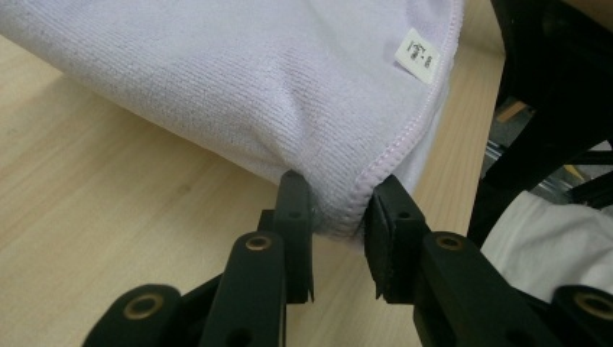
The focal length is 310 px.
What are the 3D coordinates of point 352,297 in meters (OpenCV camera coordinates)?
(0.023, 0.062, 0.158)

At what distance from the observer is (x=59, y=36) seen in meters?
0.10

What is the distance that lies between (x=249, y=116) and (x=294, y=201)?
3.3 cm

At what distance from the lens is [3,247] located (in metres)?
0.13

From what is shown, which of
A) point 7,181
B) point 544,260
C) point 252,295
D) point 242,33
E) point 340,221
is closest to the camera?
point 252,295

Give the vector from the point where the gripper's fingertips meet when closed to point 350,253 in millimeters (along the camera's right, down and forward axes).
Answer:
(14, 36, 56)

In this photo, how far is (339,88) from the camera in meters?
0.11

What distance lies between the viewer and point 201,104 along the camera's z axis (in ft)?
0.33

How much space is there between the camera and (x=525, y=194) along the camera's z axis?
1.019 feet

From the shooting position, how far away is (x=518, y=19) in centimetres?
32.8

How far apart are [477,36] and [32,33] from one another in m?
0.36

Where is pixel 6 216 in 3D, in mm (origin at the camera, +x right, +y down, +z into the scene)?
(-129, 18, 134)

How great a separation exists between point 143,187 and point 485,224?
28.1 cm

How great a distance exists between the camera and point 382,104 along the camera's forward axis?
0.11 m

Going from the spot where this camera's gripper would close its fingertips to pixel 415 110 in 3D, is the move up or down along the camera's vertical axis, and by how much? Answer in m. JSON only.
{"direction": "up", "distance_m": 0.030}

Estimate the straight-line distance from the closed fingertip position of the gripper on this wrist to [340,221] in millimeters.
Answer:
19

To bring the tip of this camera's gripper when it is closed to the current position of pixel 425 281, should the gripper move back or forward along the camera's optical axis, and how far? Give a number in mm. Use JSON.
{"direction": "back", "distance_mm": 42}

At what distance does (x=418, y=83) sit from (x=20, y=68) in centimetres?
20.6

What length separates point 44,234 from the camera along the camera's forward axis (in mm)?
134

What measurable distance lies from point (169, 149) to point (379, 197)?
127 mm

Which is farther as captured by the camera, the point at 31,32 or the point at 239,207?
the point at 239,207

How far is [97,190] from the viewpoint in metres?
0.15

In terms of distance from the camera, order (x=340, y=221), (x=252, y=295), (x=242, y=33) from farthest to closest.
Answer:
(x=242, y=33)
(x=340, y=221)
(x=252, y=295)

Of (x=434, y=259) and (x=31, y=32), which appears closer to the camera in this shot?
(x=434, y=259)

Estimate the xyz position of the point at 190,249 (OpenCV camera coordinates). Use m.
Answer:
(-0.055, 0.036, 0.148)

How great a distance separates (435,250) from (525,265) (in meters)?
0.24

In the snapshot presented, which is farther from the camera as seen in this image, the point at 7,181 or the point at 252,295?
the point at 7,181
